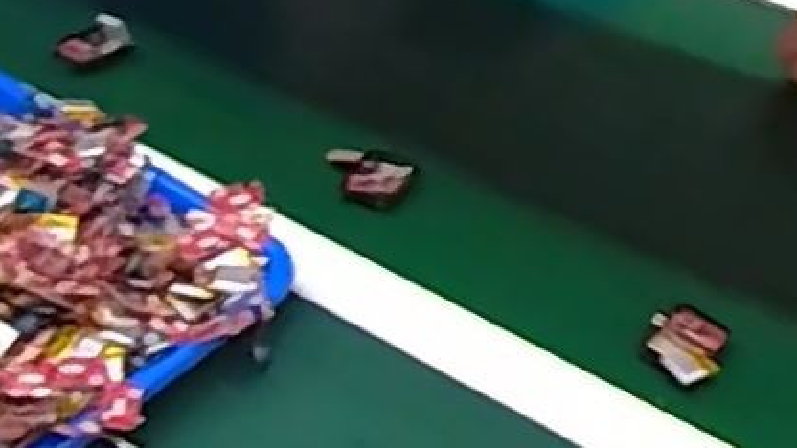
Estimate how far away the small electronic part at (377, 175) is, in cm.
72.3
